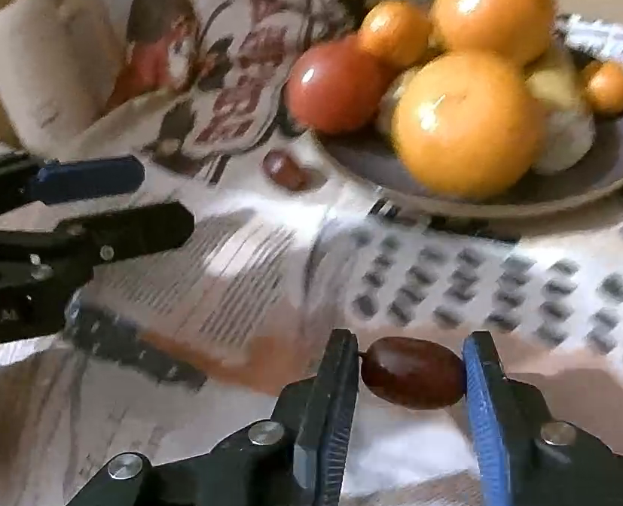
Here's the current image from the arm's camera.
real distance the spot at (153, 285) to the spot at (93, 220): 6.6cm
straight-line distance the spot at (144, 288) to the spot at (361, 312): 10.3cm
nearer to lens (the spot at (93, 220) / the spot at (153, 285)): the spot at (93, 220)
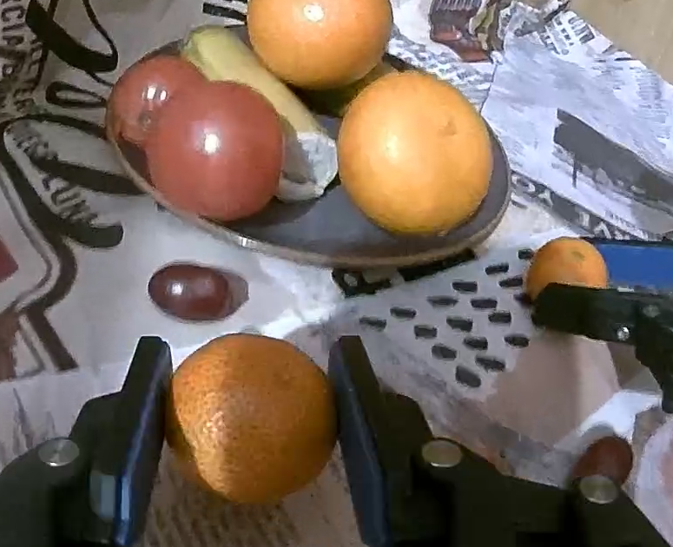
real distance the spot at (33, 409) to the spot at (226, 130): 10.5cm
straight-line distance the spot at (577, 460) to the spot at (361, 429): 11.1cm
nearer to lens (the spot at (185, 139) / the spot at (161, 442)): the spot at (161, 442)
